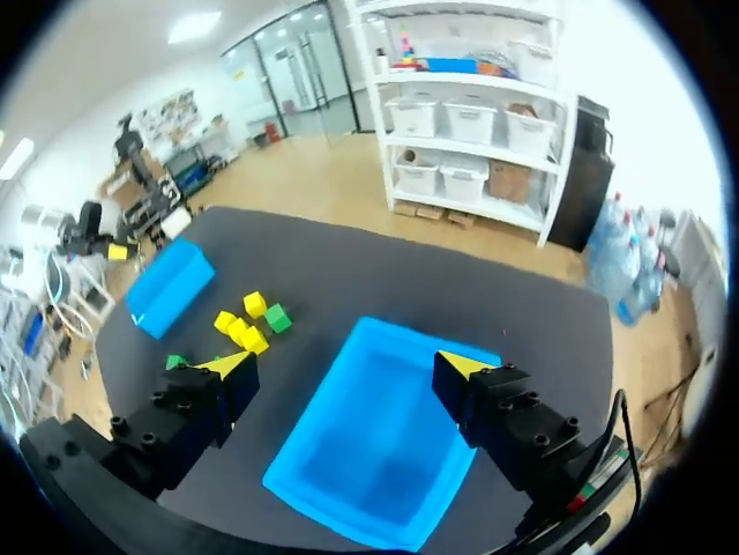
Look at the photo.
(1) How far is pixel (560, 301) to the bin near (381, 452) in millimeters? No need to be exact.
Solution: 357 mm
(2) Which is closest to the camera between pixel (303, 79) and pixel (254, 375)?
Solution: Pixel (254, 375)
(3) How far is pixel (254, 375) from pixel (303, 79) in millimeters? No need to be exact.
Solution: 4021 mm
